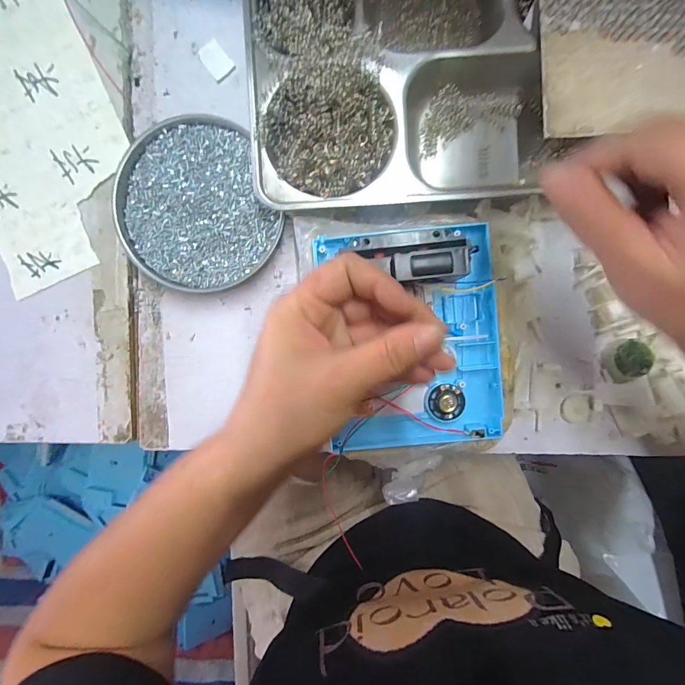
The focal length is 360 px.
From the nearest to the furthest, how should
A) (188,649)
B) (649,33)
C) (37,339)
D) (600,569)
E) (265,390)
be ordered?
(265,390)
(649,33)
(37,339)
(600,569)
(188,649)

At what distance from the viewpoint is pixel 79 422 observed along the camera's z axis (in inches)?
12.34

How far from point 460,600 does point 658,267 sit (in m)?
0.20

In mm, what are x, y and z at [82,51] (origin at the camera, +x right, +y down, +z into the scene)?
(-216, -242, 298)

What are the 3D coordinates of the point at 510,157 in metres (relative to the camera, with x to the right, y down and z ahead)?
(0.141, -0.155, 0.300)

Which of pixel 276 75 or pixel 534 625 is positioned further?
pixel 276 75

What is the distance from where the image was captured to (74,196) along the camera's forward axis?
30.1 centimetres

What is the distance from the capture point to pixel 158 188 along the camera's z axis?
29.8 cm

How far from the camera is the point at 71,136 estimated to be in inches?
11.80

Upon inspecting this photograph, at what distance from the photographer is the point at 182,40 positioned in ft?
1.00

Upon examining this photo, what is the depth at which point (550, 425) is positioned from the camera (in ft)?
1.03

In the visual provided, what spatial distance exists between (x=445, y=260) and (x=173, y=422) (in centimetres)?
26.8

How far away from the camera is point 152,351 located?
31.8 cm

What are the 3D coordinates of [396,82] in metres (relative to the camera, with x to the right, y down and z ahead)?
(0.040, -0.192, 0.265)

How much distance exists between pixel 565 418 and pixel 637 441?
64 mm

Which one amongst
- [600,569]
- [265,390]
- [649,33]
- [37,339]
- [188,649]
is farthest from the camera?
[188,649]

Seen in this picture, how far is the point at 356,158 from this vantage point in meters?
0.27

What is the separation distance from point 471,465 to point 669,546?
1.568ft

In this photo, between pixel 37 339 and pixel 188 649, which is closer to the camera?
pixel 37 339

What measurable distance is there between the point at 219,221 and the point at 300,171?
3.37 inches

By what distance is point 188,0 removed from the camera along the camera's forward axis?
0.992 ft

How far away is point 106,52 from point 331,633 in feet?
1.49

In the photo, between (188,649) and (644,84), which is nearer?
(644,84)
